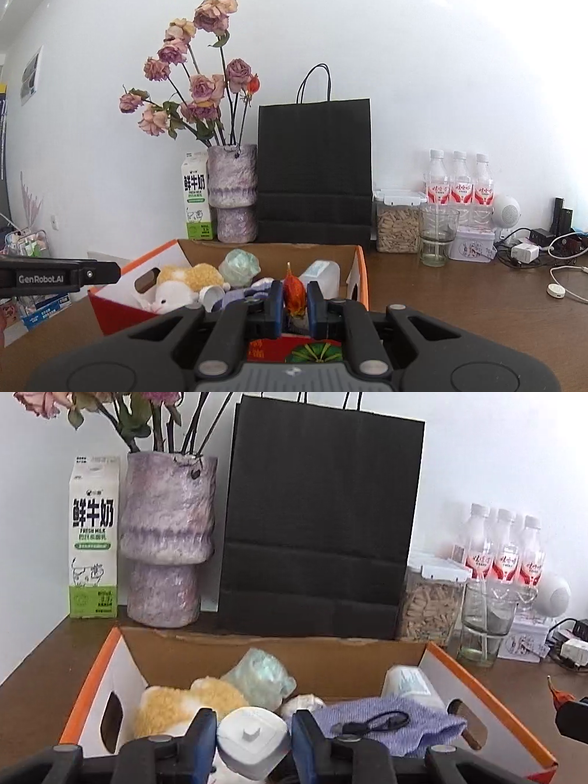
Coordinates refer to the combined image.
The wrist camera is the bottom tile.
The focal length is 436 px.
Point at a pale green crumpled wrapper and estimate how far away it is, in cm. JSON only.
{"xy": [262, 677], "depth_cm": 37.9}
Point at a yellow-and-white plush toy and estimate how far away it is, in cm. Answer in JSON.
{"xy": [166, 707], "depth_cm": 30.8}
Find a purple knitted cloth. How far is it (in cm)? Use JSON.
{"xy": [429, 728], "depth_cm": 26.8}
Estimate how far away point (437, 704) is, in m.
0.326
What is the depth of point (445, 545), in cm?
68.9
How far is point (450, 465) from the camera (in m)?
0.644
